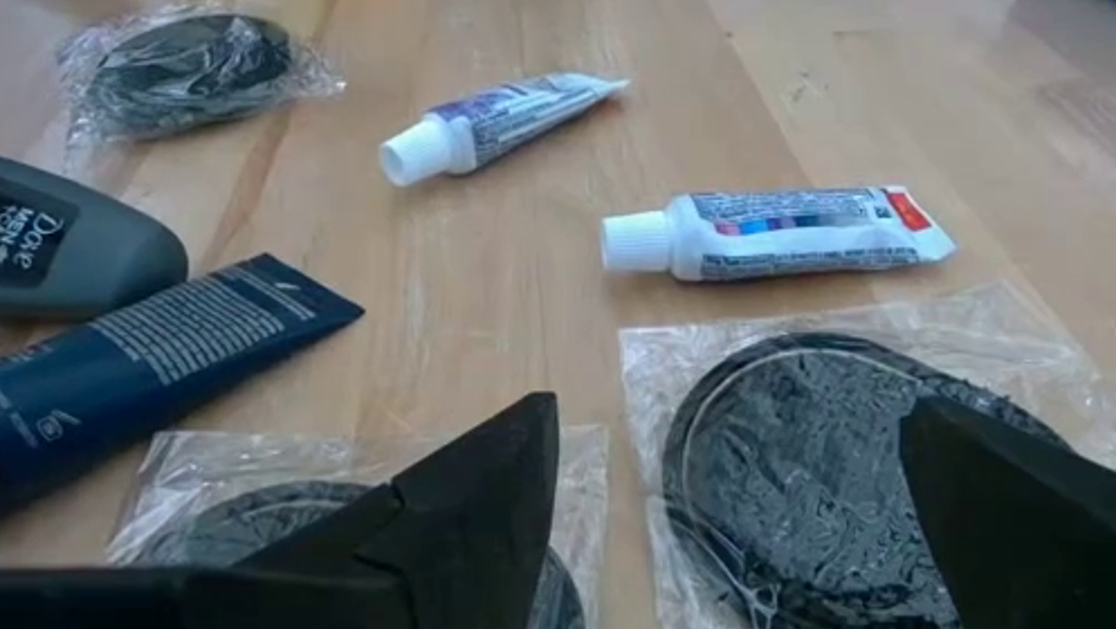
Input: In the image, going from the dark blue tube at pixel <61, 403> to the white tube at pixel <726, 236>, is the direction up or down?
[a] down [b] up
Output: b
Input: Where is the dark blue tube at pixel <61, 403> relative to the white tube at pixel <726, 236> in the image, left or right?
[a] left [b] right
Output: a
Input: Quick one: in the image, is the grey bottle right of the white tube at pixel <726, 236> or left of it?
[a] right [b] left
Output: b
